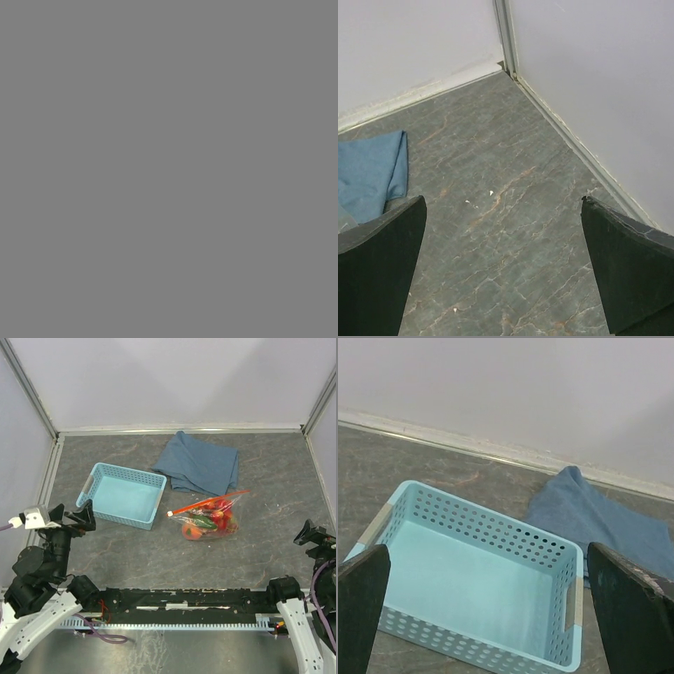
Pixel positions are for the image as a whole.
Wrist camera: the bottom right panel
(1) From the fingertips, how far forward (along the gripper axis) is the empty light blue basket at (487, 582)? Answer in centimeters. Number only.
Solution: 17
